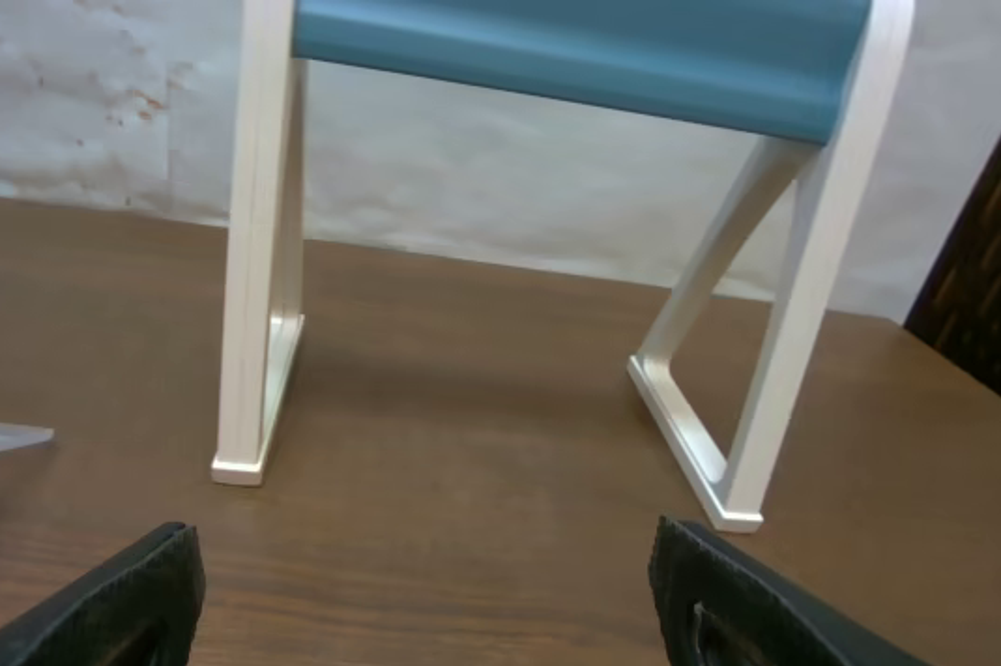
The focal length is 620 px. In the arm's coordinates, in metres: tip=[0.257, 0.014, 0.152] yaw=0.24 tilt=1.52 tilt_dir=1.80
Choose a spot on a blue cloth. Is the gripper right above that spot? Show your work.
Blue cloth: pixel (734, 64)
Where the gripper would land: below the picture
Gap right in the picture: about 0.131 m
Gap up in the picture: about 0.253 m
Picture right, in the arm's axes = (cos(yaw), sin(yaw)) = (cos(0.24), sin(0.24)) = (0.971, 0.238)
Picture up, in the arm's axes = (-sin(yaw), cos(yaw)) = (-0.238, 0.971)
Move = gap right * picture right + gap up * picture up = 0.131 * (0.971, 0.238) + 0.253 * (-0.238, 0.971) = (0.067, 0.277) m
Goal = tip + move = (0.257, 0.014) + (0.067, 0.277) = (0.324, 0.291) m
Distance to move = sqrt(0.067^2 + 0.277^2) = 0.285 m
Lined up (within 0.02 m)? 0.285 >= 0.02, so no
